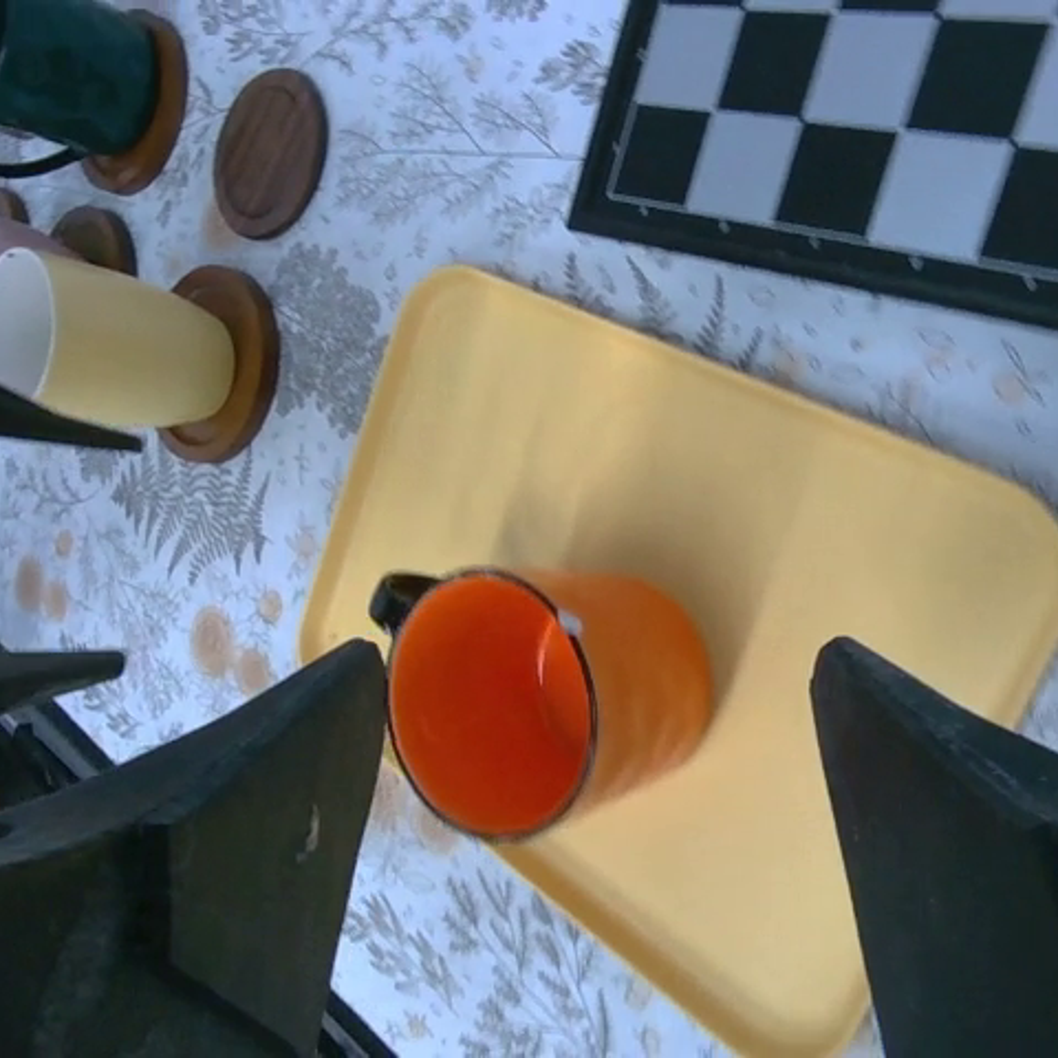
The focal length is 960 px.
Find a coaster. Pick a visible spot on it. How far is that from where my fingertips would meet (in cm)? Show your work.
Where the fingertips would meet: pixel (599, 657), depth ≈ 14.9 cm
Coaster: pixel (274, 137), depth ≈ 50.2 cm
Ahead = object depth - fingertip depth = 50.2 - 14.9 = 35.3 cm
Right of the fingertips ≈ -17.4 cm
Down from the fingertips ≈ -23.1 cm
Total distance = √(ahead² + right² + down²) = √(35.3² + (-17.4)² + (-23.1)²) = 45.6 cm
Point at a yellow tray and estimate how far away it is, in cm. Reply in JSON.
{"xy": [571, 450], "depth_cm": 39.4}
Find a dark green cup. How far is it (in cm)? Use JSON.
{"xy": [47, 60], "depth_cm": 50.5}
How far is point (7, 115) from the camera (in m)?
0.519
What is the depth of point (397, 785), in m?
0.450
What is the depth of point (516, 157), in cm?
41.7
